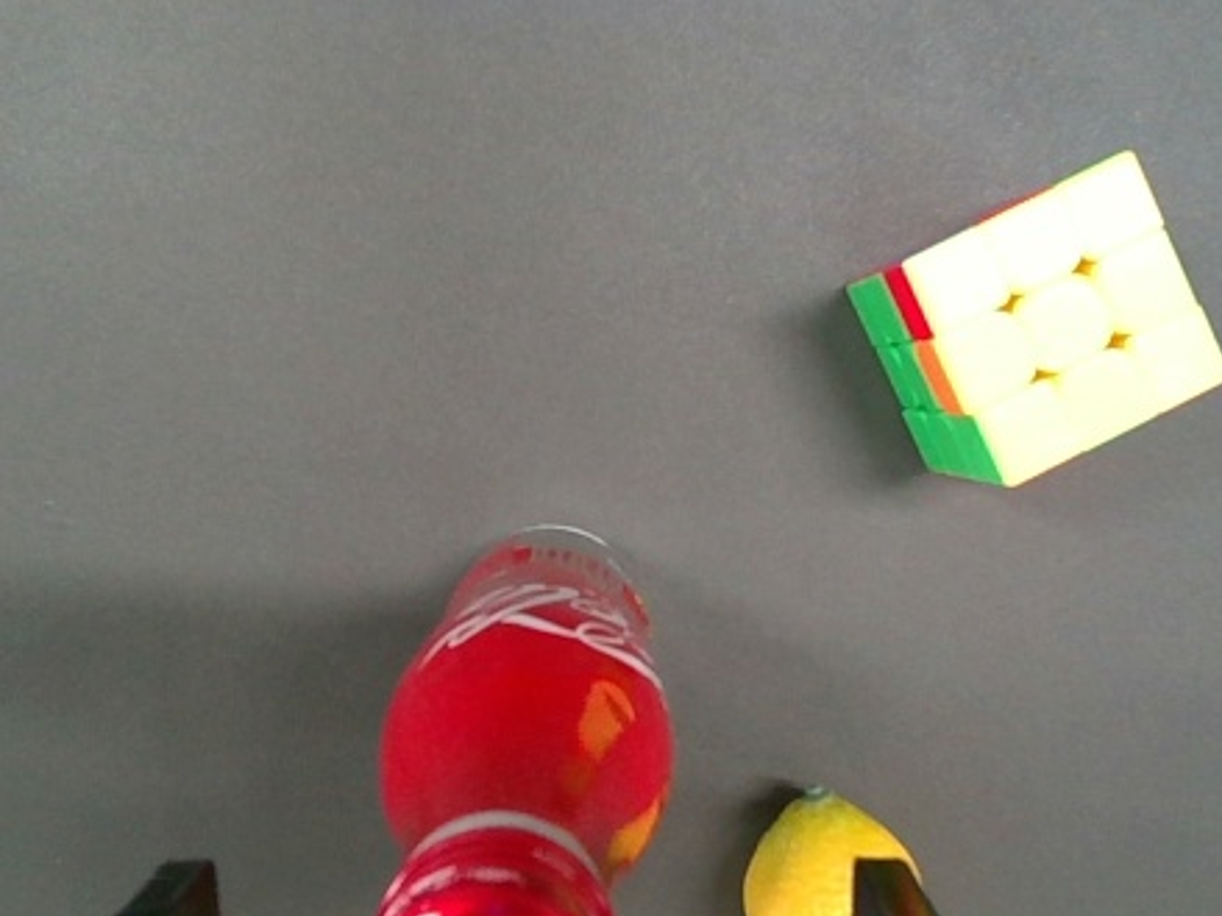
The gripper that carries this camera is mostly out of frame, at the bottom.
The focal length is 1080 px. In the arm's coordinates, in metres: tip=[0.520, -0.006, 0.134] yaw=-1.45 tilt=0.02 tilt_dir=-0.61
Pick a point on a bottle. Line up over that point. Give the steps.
Bottle: pixel (527, 733)
Where the gripper would land: (524, 879)
Offset right in the image: about 0.001 m
Offset up in the image: about 0.020 m
Image right, in the arm's axes = (cos(yaw), sin(yaw)) = (cos(-1.45), sin(-1.45)) = (0.121, -0.993)
Image up, in the arm's axes = (-sin(yaw), cos(yaw)) = (0.993, 0.121)
Move = offset right * image right + offset up * image up = 0.001 * (0.121, -0.993) + 0.020 * (0.993, 0.121) = (0.020, 0.001) m
New position = tip + move = (0.520, -0.006) + (0.020, 0.001) = (0.540, -0.005) m
Distance to move = sqrt(0.020^2 + 0.001^2) = 0.02002 m
Lined up already (within 0.02 m)? 0.02002 >= 0.02, so no
